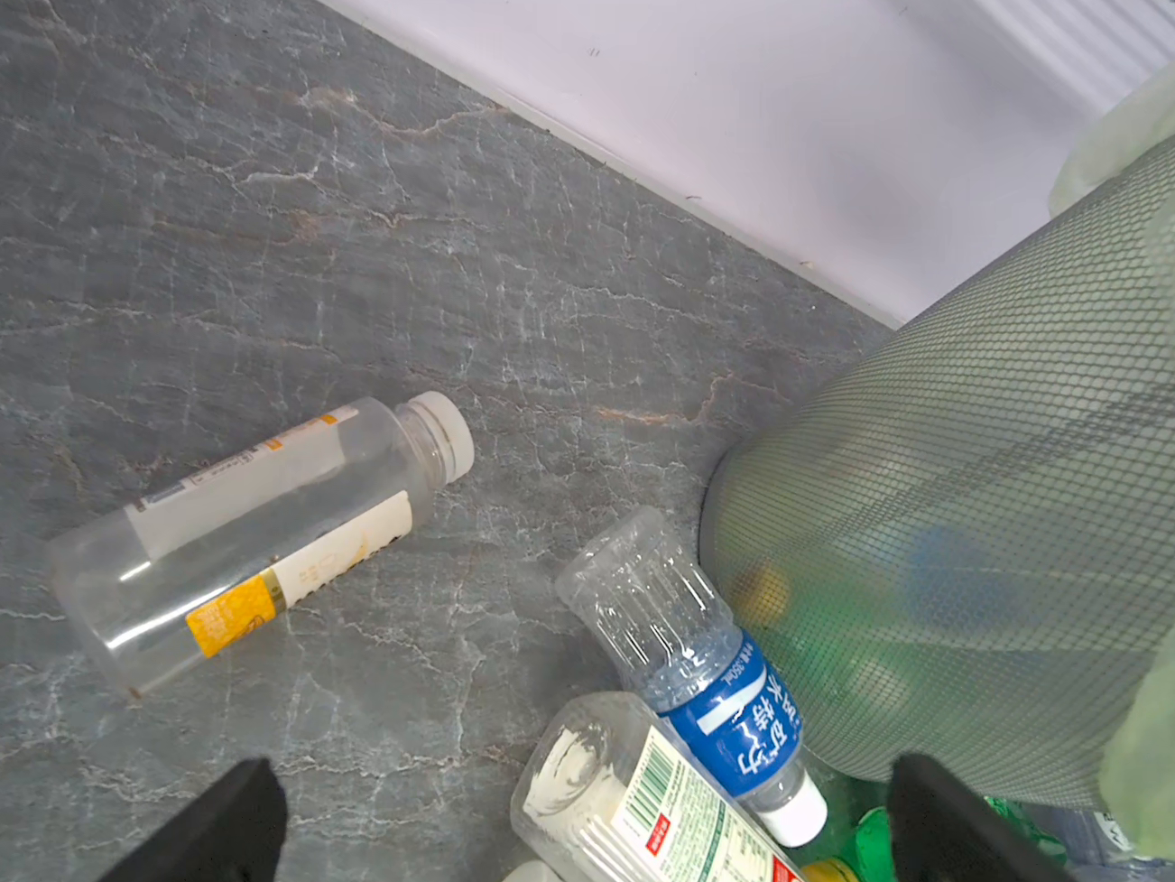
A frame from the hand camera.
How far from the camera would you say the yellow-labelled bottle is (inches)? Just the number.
8.4

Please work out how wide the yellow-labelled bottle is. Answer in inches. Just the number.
2.1

